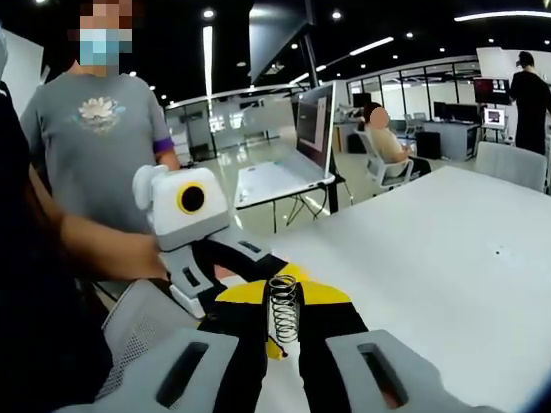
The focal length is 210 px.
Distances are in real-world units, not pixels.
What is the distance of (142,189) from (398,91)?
640.5cm

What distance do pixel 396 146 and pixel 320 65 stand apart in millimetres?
4530

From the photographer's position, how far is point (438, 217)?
1.652ft

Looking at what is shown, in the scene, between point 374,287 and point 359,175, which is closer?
point 374,287

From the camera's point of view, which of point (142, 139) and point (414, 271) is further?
point (142, 139)

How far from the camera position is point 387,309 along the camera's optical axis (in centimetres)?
30.4

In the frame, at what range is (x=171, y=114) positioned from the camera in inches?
194.97

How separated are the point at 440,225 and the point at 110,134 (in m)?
0.86

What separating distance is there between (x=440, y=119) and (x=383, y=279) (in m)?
5.52

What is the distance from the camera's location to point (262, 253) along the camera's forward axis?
180mm

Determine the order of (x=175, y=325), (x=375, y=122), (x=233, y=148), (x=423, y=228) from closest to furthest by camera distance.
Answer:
(x=175, y=325), (x=423, y=228), (x=375, y=122), (x=233, y=148)

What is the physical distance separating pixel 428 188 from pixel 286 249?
0.64 meters

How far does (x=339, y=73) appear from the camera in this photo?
5.10 meters

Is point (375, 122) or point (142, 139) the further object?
point (375, 122)

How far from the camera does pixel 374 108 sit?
1.66 meters

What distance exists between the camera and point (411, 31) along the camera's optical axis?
2605 mm

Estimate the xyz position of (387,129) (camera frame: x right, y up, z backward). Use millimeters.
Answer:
(1052, 702, -1690)

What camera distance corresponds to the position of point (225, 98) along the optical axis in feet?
16.57

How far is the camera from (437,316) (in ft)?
0.80

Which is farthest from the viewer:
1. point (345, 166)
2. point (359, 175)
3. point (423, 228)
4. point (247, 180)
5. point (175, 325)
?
point (345, 166)

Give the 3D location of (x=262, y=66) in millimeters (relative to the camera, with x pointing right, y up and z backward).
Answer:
(-44, 458, -587)

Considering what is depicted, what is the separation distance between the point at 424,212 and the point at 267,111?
516.3 cm

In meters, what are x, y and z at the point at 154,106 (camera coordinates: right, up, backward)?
(-0.345, 0.276, -0.480)
